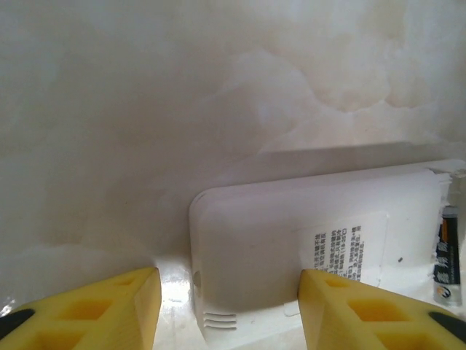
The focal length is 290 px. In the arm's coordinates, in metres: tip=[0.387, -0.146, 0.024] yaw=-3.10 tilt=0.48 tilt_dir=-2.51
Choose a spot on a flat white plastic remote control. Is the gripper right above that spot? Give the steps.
Flat white plastic remote control: pixel (291, 219)
Spot straight below the gripper: (230, 282)
Offset right in the picture ~ 0.016 m
Offset up in the picture ~ 0.022 m
Picture right, in the arm's axes = (cos(yaw), sin(yaw)) = (cos(-3.10), sin(-3.10)) = (-0.999, -0.042)
Picture up, in the arm's axes = (-sin(yaw), cos(yaw)) = (0.042, -0.999)
Move = offset right * picture right + offset up * picture up = 0.016 * (-0.999, -0.042) + 0.022 * (0.042, -0.999) = (-0.015, -0.023) m
New position = tip + move = (0.387, -0.146) + (-0.015, -0.023) = (0.372, -0.169) m
Distance to move = sqrt((-0.015)**2 + (-0.023)**2) = 0.027 m
Lined up (within 0.02 m)? 0.027 >= 0.02, so no
